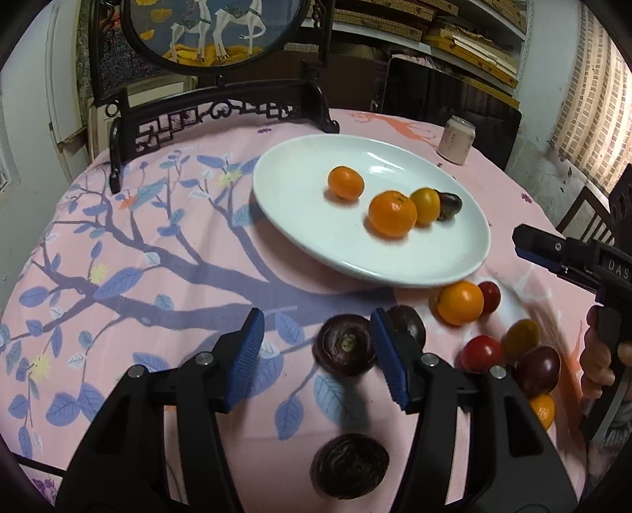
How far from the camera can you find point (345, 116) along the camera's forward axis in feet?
1.651

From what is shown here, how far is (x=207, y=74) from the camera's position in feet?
0.890

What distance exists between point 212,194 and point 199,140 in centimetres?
17.4

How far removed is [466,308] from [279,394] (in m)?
0.145

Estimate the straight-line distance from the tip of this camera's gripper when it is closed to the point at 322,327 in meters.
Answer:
0.022

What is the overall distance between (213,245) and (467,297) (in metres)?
0.212

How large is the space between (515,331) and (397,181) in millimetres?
234

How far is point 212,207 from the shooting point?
230 mm

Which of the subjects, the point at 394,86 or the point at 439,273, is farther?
the point at 394,86

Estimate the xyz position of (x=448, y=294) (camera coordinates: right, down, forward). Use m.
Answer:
(0.101, 0.034, 0.164)

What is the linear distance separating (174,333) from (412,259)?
0.667 feet

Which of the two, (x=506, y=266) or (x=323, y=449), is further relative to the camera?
(x=506, y=266)

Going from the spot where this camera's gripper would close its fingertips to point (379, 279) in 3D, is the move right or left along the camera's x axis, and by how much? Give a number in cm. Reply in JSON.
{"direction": "right", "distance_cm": 4.0}

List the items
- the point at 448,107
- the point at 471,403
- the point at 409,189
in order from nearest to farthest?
the point at 471,403 → the point at 409,189 → the point at 448,107

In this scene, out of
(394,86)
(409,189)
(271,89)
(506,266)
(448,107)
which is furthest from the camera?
(448,107)

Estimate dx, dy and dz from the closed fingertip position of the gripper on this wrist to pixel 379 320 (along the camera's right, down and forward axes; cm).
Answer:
(3.0, -0.2, -2.3)

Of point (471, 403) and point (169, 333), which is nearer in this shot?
point (471, 403)

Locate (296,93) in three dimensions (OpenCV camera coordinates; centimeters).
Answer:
(-3.7, -29.4, 38.6)

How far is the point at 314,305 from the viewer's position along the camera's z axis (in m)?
0.172

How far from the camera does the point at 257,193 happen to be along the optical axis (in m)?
0.192

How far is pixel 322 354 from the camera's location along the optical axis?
13.8 centimetres

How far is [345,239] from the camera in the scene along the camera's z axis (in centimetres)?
21.1

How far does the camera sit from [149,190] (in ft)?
0.809

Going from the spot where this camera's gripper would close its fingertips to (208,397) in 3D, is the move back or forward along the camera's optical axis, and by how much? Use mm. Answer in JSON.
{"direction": "back", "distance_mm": 71}

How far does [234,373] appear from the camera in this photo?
7.2cm

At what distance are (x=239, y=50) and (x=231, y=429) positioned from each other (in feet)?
1.503

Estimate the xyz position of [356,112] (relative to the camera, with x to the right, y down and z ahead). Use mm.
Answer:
(101, -346, 535)
